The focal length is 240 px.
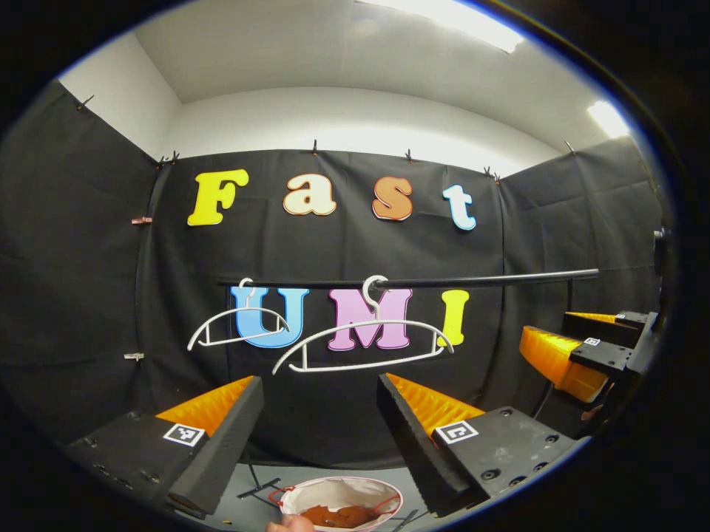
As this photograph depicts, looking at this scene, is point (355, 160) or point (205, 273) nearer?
point (205, 273)

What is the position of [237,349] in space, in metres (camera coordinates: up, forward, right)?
(-0.400, 0.843, -0.479)

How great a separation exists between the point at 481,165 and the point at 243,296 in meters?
1.623

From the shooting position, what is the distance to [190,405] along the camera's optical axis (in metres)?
0.082

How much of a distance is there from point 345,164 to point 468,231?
72.9 centimetres

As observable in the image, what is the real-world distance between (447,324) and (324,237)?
0.723 metres

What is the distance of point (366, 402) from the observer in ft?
2.963

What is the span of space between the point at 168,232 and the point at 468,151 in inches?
72.13

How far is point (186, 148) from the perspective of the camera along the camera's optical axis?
957mm

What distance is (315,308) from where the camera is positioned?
940mm

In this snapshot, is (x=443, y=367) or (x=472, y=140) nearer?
(x=443, y=367)

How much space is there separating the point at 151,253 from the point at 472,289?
1.573 metres

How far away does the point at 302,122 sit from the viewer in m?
1.128

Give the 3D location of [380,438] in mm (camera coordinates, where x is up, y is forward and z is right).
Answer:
(-973, 879, 177)

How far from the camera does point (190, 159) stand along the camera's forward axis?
92.7 centimetres

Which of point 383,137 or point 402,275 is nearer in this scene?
point 402,275

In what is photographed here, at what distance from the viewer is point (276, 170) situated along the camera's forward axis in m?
1.015

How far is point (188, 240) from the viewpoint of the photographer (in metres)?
0.873

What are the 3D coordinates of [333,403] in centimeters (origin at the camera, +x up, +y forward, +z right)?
(-69.5, 88.2, -6.8)

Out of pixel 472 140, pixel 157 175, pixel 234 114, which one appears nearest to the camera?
pixel 157 175

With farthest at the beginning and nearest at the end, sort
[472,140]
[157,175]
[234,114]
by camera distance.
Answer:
[472,140], [234,114], [157,175]

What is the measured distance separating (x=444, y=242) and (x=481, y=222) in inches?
11.69

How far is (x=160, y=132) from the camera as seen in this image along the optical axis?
90.0 cm
